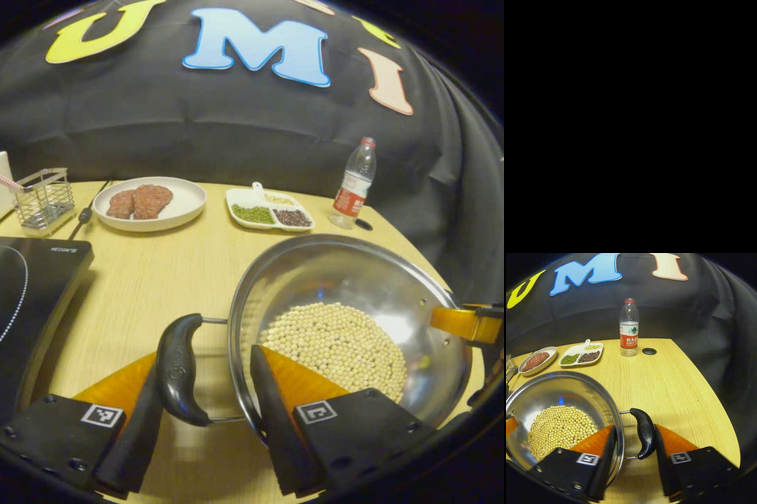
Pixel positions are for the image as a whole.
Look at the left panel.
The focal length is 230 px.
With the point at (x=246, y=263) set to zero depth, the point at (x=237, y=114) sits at 0.112 metres.
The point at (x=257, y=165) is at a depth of 0.539 metres.
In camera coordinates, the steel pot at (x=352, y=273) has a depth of 0.276 metres.
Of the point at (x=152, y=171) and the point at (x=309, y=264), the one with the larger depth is the point at (x=152, y=171).
